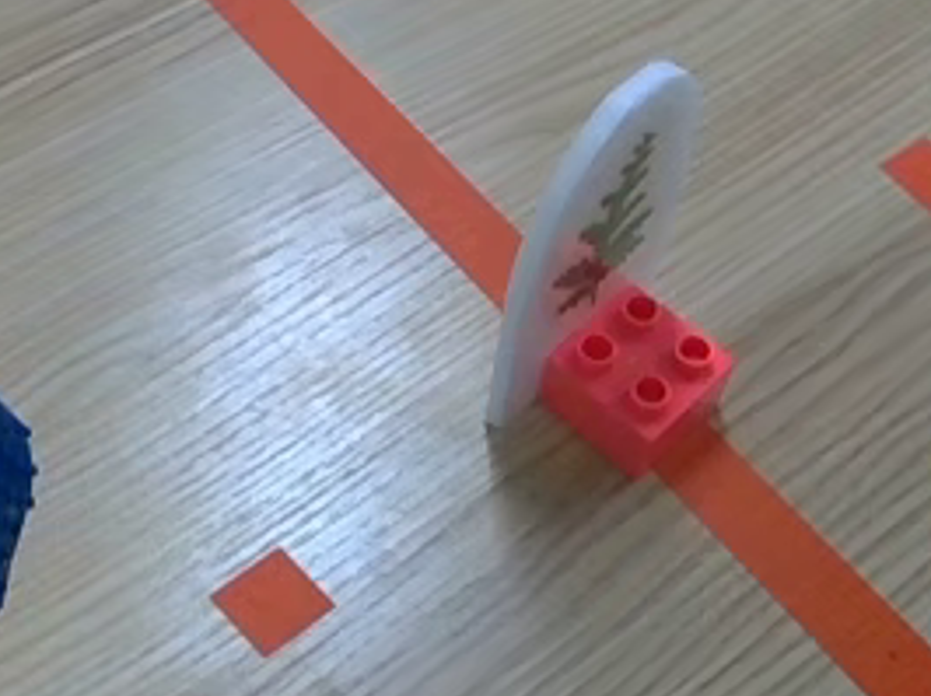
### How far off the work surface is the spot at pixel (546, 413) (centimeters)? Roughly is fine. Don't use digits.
zero centimetres

